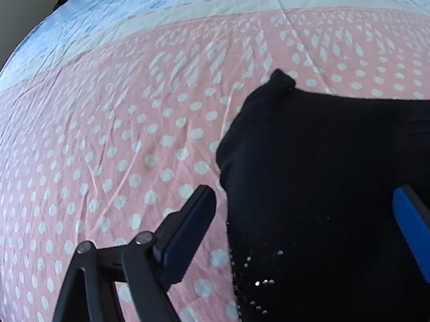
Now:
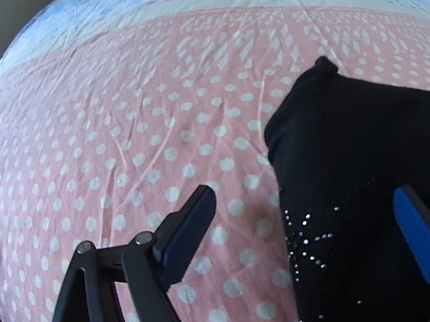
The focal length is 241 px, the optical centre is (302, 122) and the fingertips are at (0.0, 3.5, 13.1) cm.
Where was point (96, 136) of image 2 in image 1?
[73, 161]
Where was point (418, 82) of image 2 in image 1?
[404, 86]
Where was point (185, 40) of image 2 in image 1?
[159, 56]
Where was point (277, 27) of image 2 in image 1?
[252, 34]
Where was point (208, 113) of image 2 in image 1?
[172, 135]
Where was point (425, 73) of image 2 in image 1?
[414, 75]
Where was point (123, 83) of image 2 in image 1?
[98, 105]
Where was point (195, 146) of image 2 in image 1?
[157, 172]
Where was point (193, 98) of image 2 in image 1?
[159, 119]
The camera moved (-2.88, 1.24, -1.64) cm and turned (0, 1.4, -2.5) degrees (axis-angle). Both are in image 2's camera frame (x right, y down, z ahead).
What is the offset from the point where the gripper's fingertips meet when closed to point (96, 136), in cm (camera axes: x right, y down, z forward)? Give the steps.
Match in image 1: (73, 161)
Lens distortion: too large to triangulate
Depth ≈ 14.0 cm
Right of the camera ≈ -16.5 cm
Down from the camera ≈ 1.1 cm
From the fingertips = (right, down, depth) − fingertips = (-16.5, 1.1, 14.0) − (0.0, 3.5, 13.1) = (-16.5, -2.4, 0.9) cm
Is that point where the fingertips would close? no
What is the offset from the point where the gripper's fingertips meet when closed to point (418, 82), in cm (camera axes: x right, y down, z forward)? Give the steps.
Match in image 1: (404, 86)
Lens distortion: too large to triangulate
Depth ≈ 22.8 cm
Right of the camera ≈ 12.1 cm
Down from the camera ≈ -4.2 cm
From the fingertips = (right, down, depth) − fingertips = (12.1, -4.2, 22.8) − (0.0, 3.5, 13.1) = (12.1, -7.7, 9.7) cm
Is that point where the fingertips would close? no
